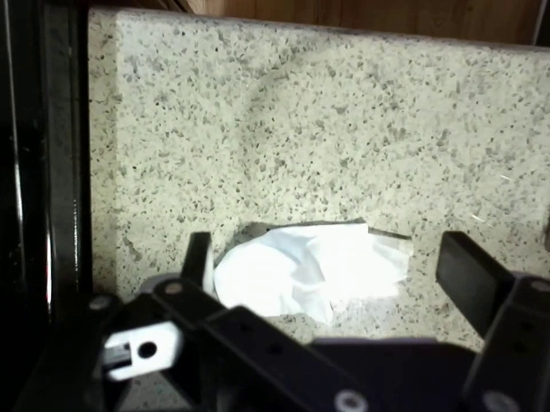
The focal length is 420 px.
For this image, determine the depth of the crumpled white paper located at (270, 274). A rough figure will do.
0.34 m

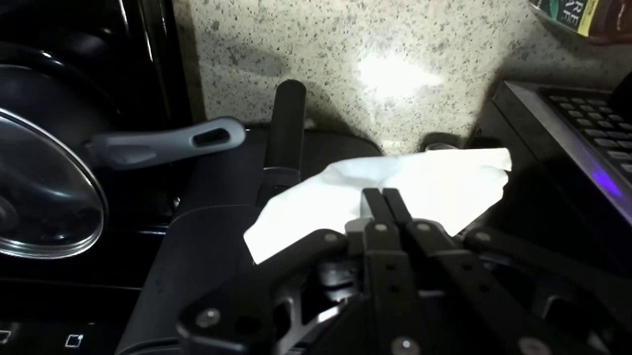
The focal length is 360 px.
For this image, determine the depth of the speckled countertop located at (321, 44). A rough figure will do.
0.40 m

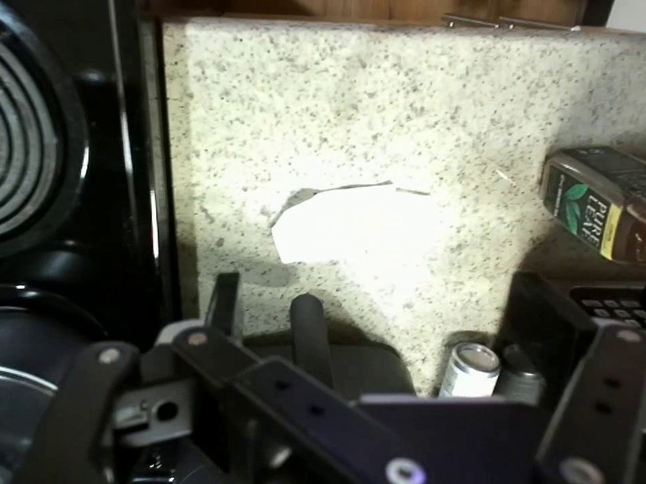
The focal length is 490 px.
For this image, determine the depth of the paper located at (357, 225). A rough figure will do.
0.50 m

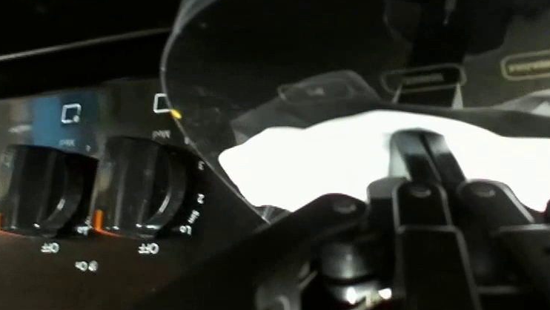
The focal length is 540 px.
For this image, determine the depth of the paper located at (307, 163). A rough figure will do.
0.19 m

